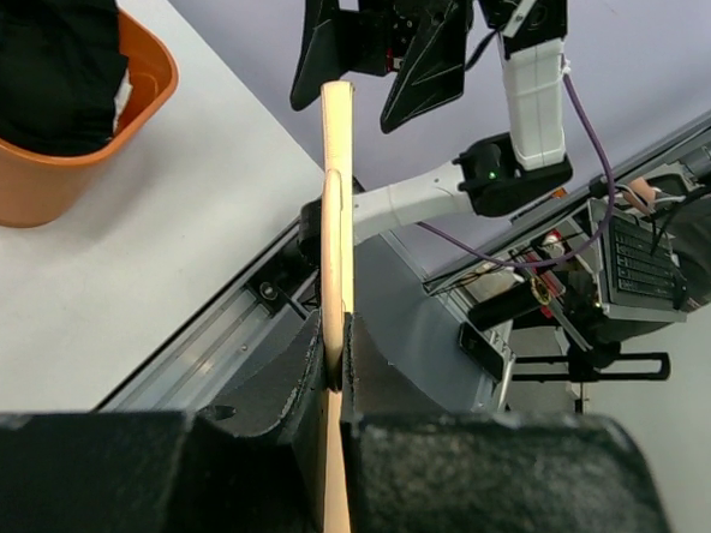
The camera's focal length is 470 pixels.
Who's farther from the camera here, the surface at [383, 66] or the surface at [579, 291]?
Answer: The surface at [579, 291].
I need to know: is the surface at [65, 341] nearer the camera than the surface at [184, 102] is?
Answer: Yes.
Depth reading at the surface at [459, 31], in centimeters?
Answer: 32.7 cm.
